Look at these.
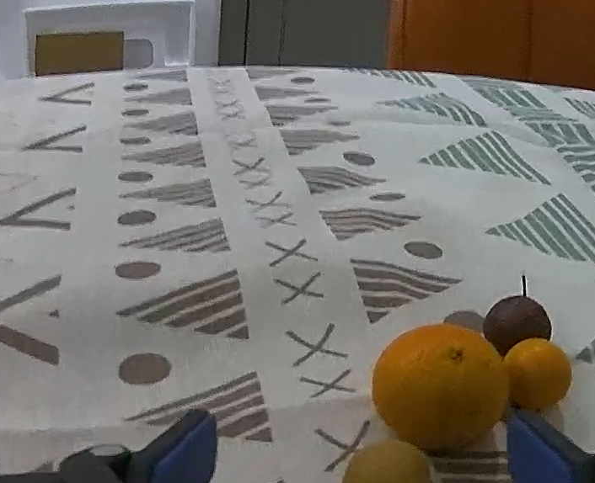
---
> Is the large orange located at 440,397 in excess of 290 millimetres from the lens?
nope
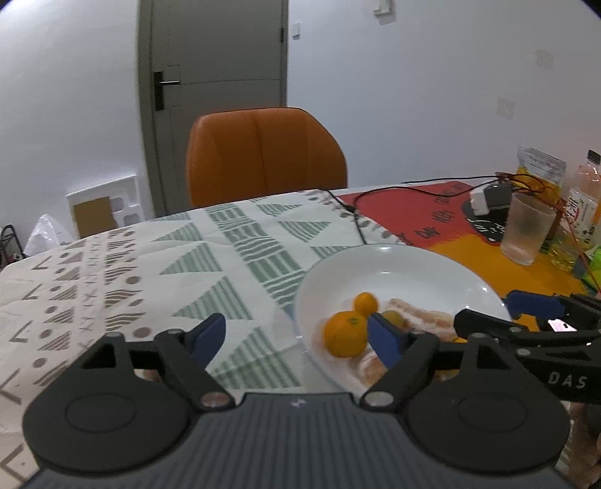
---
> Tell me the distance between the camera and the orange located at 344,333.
205 millimetres
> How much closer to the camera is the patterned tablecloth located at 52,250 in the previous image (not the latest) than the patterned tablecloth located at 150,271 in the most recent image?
51 millimetres
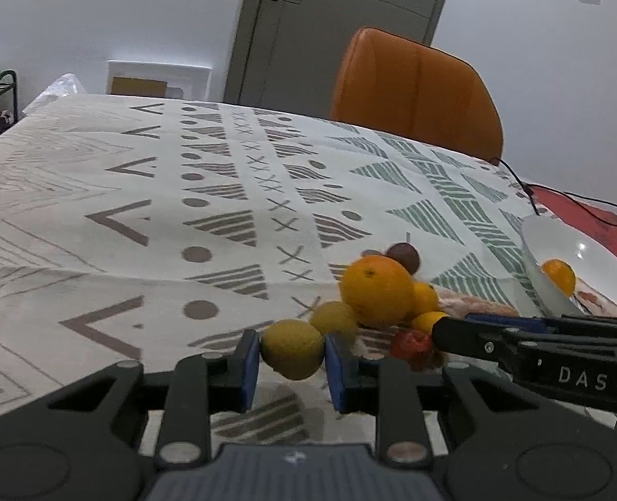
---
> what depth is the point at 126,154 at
312 millimetres
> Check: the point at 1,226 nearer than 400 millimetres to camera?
yep
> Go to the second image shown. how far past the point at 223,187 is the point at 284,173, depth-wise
134 millimetres
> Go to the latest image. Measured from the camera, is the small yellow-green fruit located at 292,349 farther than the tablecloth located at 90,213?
nope
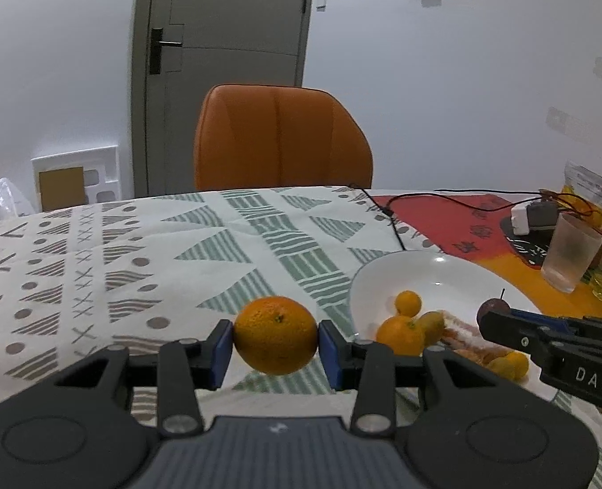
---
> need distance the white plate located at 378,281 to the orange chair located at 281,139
590 millimetres
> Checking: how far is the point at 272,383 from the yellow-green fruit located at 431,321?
136 millimetres
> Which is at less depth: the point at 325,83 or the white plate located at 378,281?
the white plate located at 378,281
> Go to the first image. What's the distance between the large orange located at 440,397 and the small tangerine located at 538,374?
46 millimetres
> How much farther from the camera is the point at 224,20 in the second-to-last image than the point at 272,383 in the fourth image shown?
1166 millimetres
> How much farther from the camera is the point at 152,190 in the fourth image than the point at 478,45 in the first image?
834 millimetres
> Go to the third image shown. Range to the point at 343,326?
191 millimetres
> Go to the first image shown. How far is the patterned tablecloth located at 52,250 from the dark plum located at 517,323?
196 millimetres
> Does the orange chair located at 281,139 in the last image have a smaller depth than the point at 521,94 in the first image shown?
nope
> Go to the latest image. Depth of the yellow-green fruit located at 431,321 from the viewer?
250 millimetres
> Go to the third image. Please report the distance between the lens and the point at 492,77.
1234 millimetres
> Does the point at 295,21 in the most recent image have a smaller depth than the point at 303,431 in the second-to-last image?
nope
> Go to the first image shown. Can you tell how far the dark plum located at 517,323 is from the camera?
220 millimetres
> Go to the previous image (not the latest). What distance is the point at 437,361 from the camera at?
198 millimetres
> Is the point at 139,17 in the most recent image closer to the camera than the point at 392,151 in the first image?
nope
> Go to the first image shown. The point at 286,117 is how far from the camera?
401 millimetres
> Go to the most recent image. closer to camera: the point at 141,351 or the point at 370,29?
the point at 141,351
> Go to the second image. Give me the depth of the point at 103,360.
74 millimetres
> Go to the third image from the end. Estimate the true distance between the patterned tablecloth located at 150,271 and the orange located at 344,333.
247 millimetres
